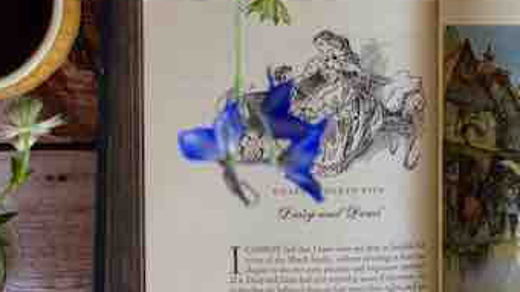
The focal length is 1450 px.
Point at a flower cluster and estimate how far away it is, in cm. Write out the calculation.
Location: (279, 130)
Edges: (179, 135), (320, 144)
Apparent size = √((320 − 179)² + (144 − 135)²) = 141 px
Actual size ≈ 5.8 cm
Distance from the camera = focal length × actual size / apparent size = 1450 × 5.8 / 141 = 59.6 cm
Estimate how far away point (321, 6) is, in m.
0.73
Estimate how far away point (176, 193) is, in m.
0.74
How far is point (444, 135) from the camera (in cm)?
73.3
